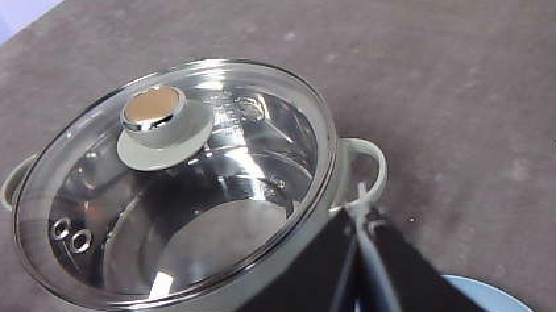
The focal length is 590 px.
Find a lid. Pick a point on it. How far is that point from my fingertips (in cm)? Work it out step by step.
Where the fingertips would meet: at (359, 219), depth ≈ 13.4 cm
Lid: at (95, 231), depth ≈ 48.6 cm
Forward = object depth - fingertip depth = 48.6 - 13.4 = 35.2 cm
Right of the fingertips ≈ -21.5 cm
Down from the fingertips ≈ 7.7 cm
Straight-line distance = √(forward² + right² + down²) = √(35.2² + (-21.5)² + 7.7²) = 42.0 cm
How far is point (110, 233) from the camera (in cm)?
50.4
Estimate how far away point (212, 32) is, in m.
0.823
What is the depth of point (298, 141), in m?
0.510
